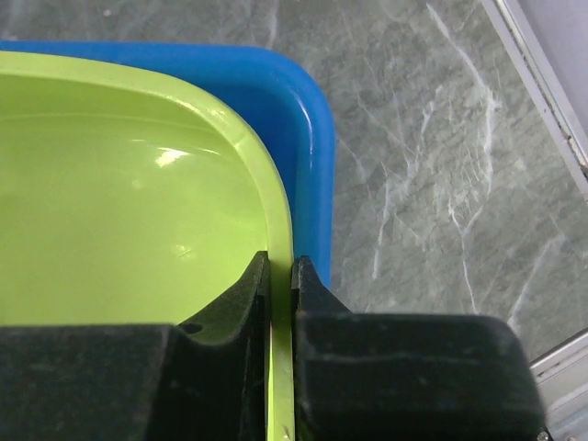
### Who's closer to the camera, point (336, 175) or point (332, 188)?
Point (332, 188).

### Who's closer to the camera, point (551, 41) or point (93, 142)?
Point (93, 142).

### Who's closer to the camera, point (163, 152) or point (366, 72)?
Point (163, 152).

### Checking: how far is point (427, 97) from my camera right now? I need it in cm.
29.6 centimetres.

### In the actual world, point (366, 72) is how far from point (163, 152)? I need it in cm.
17.7 centimetres.

